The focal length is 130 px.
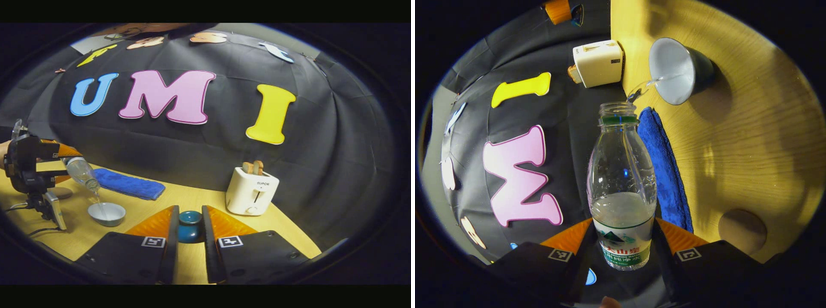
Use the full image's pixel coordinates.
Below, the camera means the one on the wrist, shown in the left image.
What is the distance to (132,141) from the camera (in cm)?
49.1

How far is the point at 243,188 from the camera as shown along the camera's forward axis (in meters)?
0.34

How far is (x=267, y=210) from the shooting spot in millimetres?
396

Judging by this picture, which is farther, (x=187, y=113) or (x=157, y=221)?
(x=187, y=113)

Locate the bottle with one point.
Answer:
(83, 173)

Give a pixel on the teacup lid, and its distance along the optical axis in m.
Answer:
(189, 227), 0.107 m

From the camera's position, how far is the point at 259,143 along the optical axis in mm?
491

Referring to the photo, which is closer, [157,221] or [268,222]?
[157,221]

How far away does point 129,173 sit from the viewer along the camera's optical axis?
1.738 ft

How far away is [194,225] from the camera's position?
109mm

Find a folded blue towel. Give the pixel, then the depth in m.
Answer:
[128, 185], 0.380 m

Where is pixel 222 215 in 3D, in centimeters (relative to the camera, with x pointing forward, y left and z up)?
(11.3, -1.9, -6.8)

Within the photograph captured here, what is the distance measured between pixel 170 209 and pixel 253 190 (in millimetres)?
268

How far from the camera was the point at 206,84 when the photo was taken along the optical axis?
1.449 ft

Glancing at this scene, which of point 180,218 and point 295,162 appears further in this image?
point 295,162

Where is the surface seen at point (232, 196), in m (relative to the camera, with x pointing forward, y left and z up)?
(0.370, -0.085, -0.144)

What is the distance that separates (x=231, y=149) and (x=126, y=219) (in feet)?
1.45

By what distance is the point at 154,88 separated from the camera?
437mm

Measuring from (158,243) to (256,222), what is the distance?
1.157ft

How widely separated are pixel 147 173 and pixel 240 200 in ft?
1.34

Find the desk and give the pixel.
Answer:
[172,199]

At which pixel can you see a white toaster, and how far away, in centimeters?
(252, 194), 32.7 centimeters
